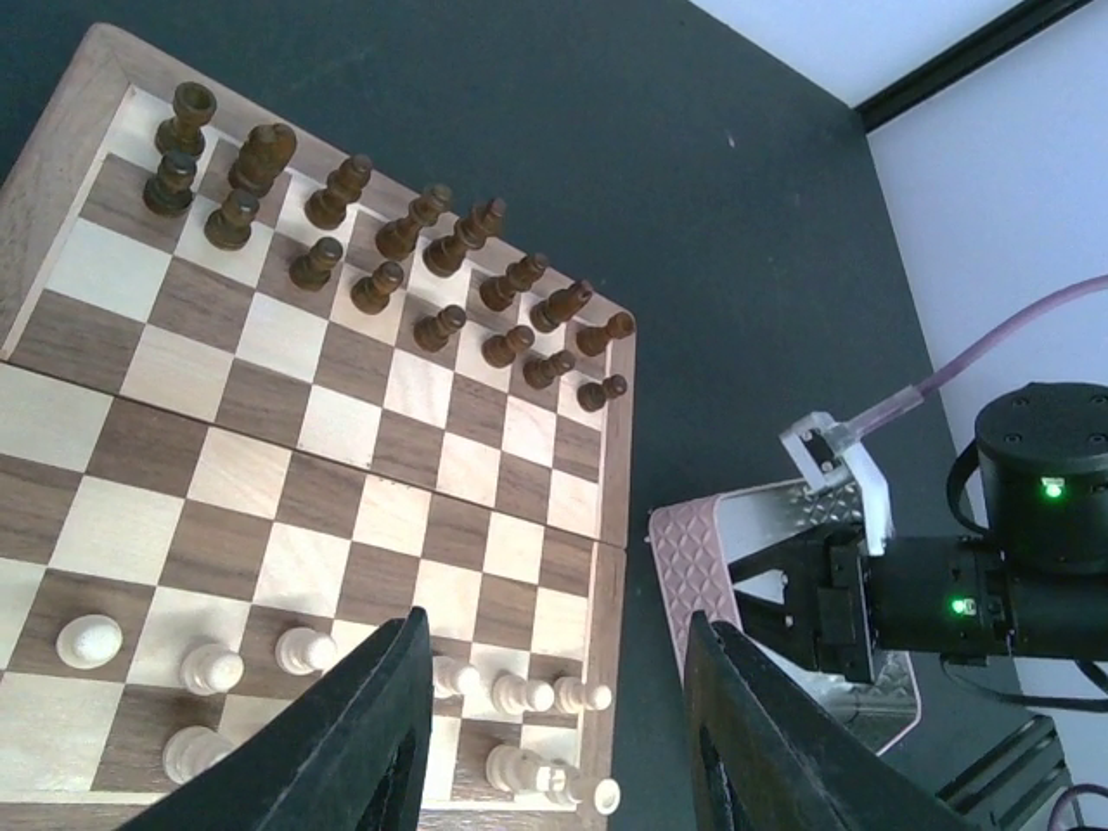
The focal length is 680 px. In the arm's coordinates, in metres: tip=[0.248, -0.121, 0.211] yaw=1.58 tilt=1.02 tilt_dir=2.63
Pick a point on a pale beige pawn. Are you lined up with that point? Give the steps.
Pale beige pawn: pixel (194, 748)
Where the gripper would land, going straight down: (248, 674)
Error right in the image ~ -0.007 m
Error up in the image ~ -0.022 m
Image right, in the arm's axes = (cos(yaw), sin(yaw)) = (cos(1.58), sin(1.58)) = (-0.009, 1.000)
Image up, in the arm's axes = (-sin(yaw), cos(yaw)) = (-1.000, -0.009)
Move = error right * image right + error up * image up = -0.007 * (-0.009, 1.000) + (-0.022) * (-1.000, -0.009) = (0.022, -0.007) m
Target = tip + move = (0.248, -0.121) + (0.022, -0.007) = (0.270, -0.128) m
Length of the move = sqrt(0.022**2 + (-0.007)**2) = 0.023 m
Lined up (within 0.02 m)? 0.023 >= 0.02, so no
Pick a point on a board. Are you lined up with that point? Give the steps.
Board: pixel (239, 459)
Where the gripper would land, going straight down: (248, 674)
Error right in the image ~ -0.009 m
Error up in the image ~ 0.074 m
Image right, in the arm's axes = (cos(yaw), sin(yaw)) = (cos(1.58), sin(1.58)) = (-0.009, 1.000)
Image up, in the arm's axes = (-sin(yaw), cos(yaw)) = (-1.000, -0.009)
Move = error right * image right + error up * image up = -0.009 * (-0.009, 1.000) + 0.074 * (-1.000, -0.009) = (-0.074, -0.010) m
Target = tip + move = (0.248, -0.121) + (-0.074, -0.010) = (0.174, -0.131) m
Length of the move = sqrt((-0.074)**2 + (-0.010)**2) = 0.075 m
Lined up (within 0.02 m)? 0.075 >= 0.02, so no
